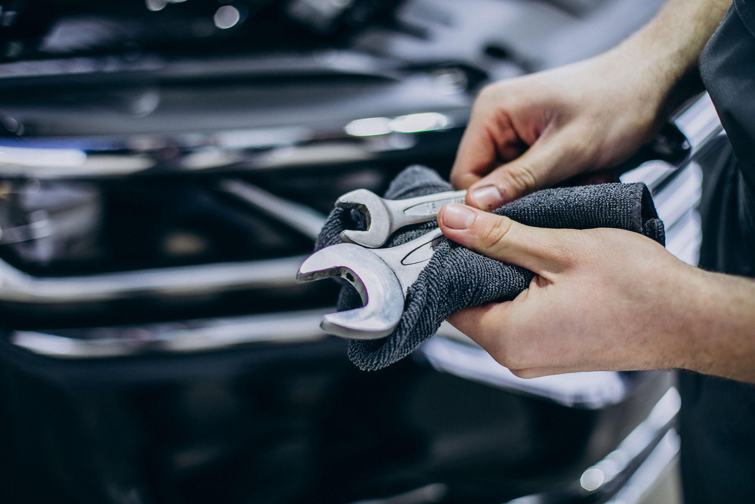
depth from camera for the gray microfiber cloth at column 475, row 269 About 0.357 meters.
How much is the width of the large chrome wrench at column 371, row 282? About 0.056 meters.
